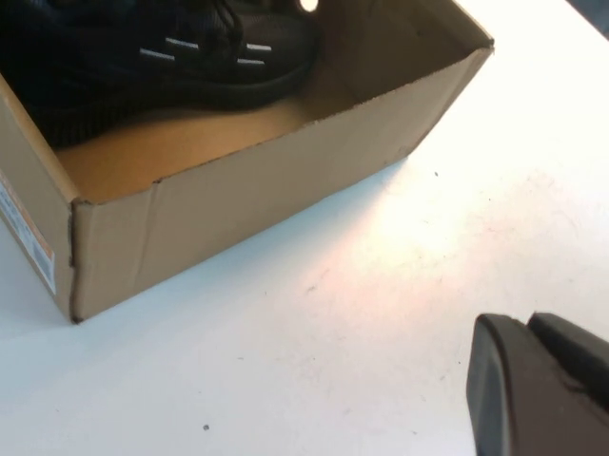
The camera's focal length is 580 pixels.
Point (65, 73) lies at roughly 37.6 centimetres from the camera.
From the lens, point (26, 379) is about 32.2 centimetres away.
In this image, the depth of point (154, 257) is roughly 32.9 centimetres.
